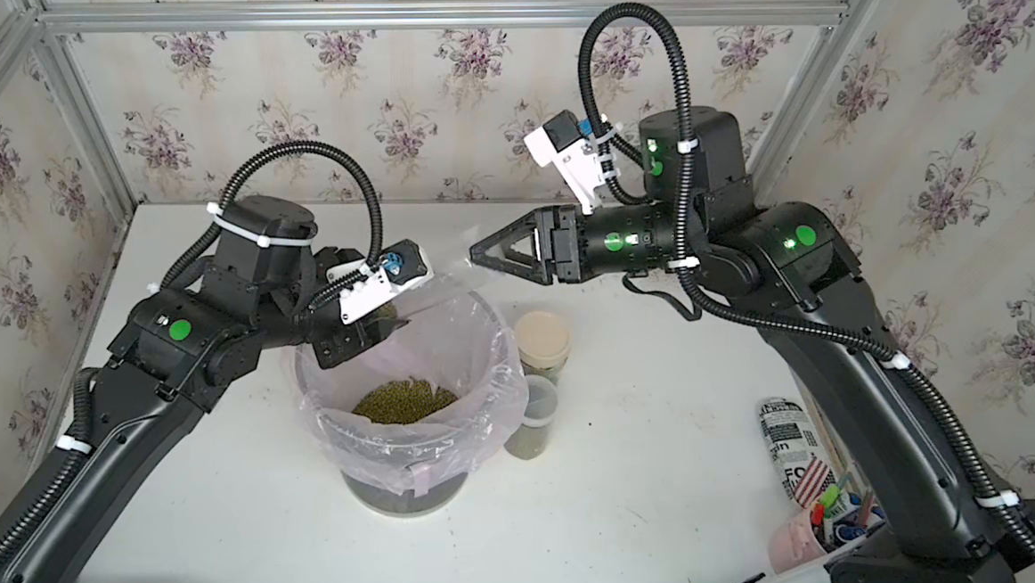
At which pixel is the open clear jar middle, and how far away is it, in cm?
(530, 441), 92.1 cm
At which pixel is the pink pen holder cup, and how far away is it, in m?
(796, 537), 0.762 m
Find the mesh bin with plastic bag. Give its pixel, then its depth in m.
(406, 422), 0.661 m
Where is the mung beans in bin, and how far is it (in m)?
(400, 402), 0.933 m
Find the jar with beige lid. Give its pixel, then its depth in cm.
(544, 348), 85.6 cm
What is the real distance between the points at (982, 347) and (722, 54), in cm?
55.3
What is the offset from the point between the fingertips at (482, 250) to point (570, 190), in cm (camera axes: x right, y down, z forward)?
6.9, -5.0, -6.2
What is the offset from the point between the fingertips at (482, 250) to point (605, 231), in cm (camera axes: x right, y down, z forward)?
9.5, -1.5, -7.6
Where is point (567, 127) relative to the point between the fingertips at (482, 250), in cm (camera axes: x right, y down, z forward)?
6.8, -10.5, -5.5
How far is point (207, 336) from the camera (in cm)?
44.8
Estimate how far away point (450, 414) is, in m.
0.699
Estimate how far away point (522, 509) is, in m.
0.873
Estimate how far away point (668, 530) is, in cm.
84.9
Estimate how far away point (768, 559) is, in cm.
83.4
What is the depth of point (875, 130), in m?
0.957
